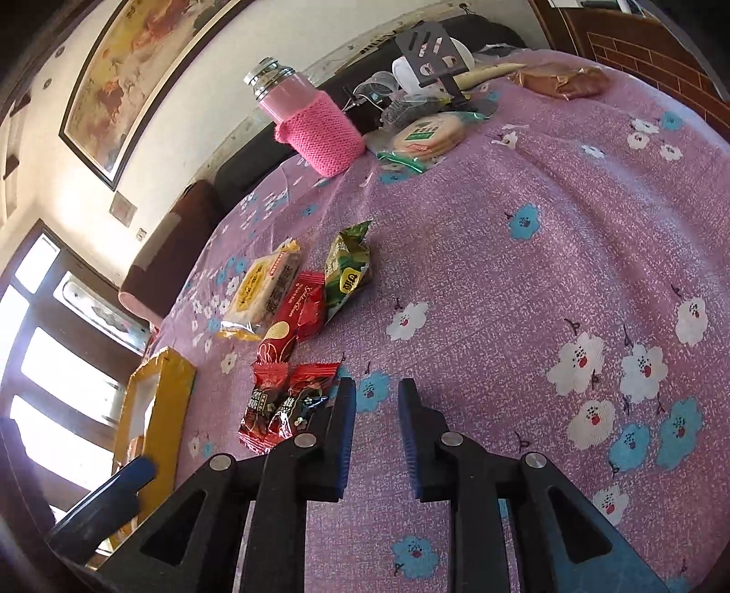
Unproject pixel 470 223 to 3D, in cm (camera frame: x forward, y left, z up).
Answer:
(15.9, -6.0, 5.5)

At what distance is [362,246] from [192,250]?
160.0 cm

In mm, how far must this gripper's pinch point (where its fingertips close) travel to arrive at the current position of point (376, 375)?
16

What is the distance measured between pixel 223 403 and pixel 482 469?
225mm

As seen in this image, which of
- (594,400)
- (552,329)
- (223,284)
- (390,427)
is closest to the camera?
(594,400)

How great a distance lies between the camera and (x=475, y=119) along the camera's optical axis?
211mm

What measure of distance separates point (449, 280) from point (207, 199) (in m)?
1.917

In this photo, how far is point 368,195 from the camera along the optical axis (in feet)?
0.786

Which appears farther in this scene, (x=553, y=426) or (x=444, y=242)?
(x=444, y=242)

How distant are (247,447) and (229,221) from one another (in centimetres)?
58.7

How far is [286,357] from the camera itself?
0.191 metres

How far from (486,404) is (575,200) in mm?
123

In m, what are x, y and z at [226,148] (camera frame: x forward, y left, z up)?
(1.392, 0.933, 1.056)

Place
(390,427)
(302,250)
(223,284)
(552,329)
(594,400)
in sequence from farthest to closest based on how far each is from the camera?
1. (223,284)
2. (302,250)
3. (390,427)
4. (552,329)
5. (594,400)

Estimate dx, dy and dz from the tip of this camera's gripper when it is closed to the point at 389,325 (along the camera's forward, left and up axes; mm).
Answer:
(30, -9, 30)

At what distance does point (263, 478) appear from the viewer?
0.061 m

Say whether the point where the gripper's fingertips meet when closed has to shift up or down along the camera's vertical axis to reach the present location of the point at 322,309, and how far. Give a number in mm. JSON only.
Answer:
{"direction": "up", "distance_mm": 40}

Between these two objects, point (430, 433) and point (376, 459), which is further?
point (376, 459)

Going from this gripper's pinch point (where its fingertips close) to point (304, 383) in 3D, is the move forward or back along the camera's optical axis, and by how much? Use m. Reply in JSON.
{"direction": "forward", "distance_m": 0.035}

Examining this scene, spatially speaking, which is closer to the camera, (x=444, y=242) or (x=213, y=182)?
(x=444, y=242)

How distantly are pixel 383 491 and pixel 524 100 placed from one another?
1.123 feet

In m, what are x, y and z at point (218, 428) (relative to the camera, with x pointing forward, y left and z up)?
(0.202, 0.132, -0.098)

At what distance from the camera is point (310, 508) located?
12.1 cm

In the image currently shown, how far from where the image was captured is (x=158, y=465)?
7.56 inches

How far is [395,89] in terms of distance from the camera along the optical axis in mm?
347

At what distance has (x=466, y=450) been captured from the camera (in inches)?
2.88

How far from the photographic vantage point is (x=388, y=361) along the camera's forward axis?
0.145 metres
